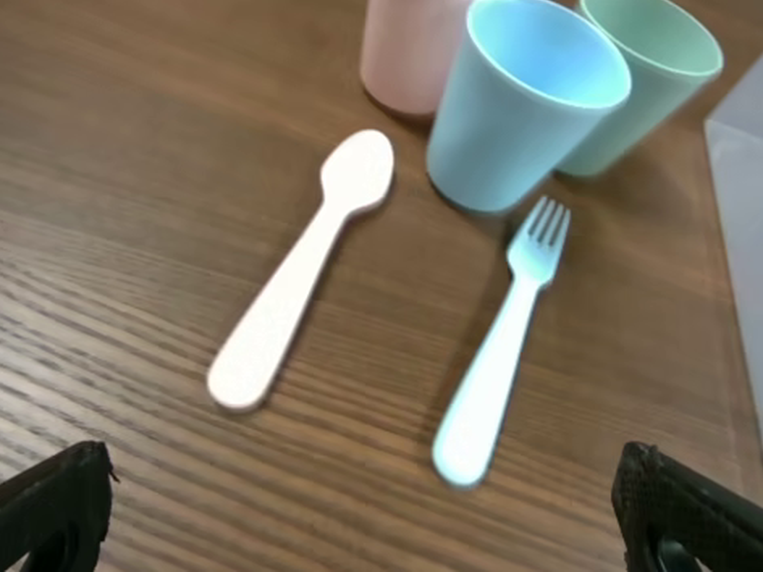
Does moving the blue cup @ (x=514, y=94) a short way to the left in the image take it farther from the teal cup @ (x=668, y=46)? yes
In a horizontally flipped copy of this photo, is the blue cup @ (x=514, y=94) to the right or left of the teal cup @ (x=668, y=46)? right
